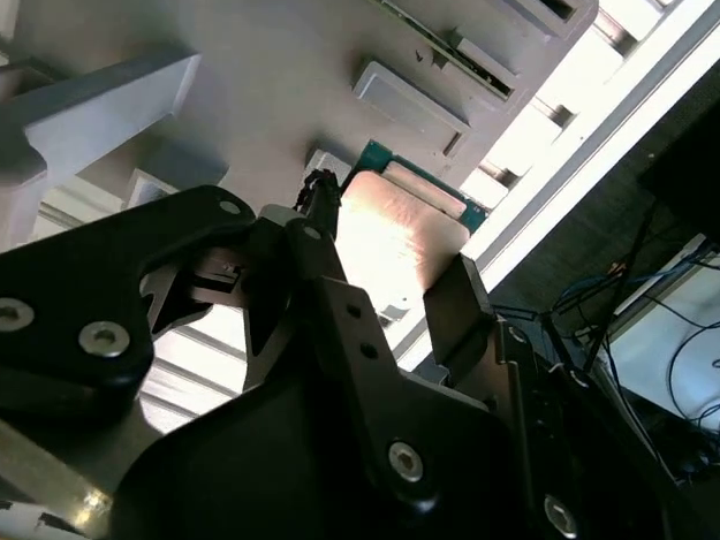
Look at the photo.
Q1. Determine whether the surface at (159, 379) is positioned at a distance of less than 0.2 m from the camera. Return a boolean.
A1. false

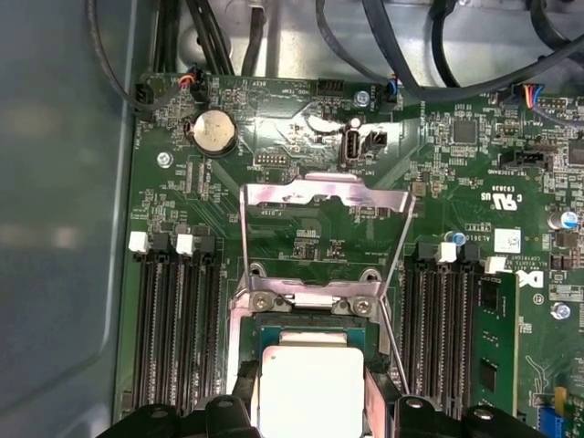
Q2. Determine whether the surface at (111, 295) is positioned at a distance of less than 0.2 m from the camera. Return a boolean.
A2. true

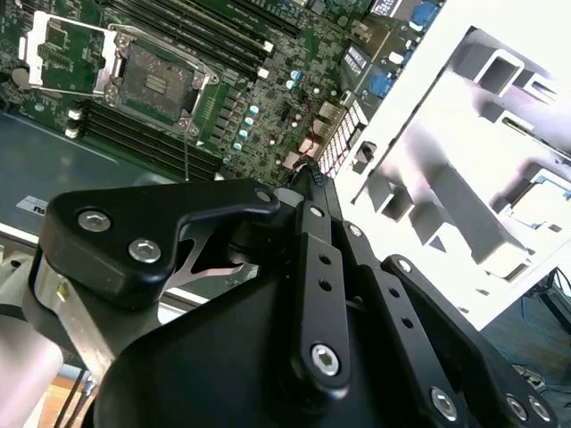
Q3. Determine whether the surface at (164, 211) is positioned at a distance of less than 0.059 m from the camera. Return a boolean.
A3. false

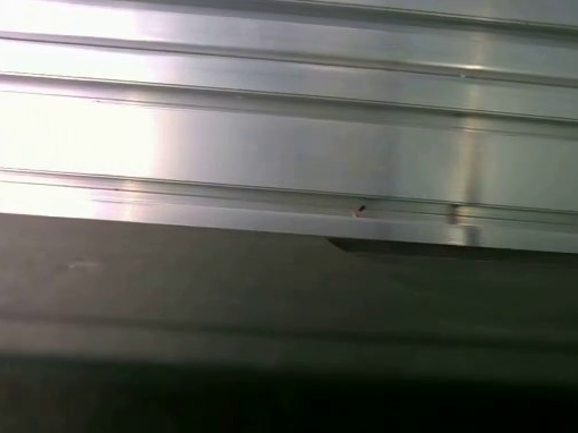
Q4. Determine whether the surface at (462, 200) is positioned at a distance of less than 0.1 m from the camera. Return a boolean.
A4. false

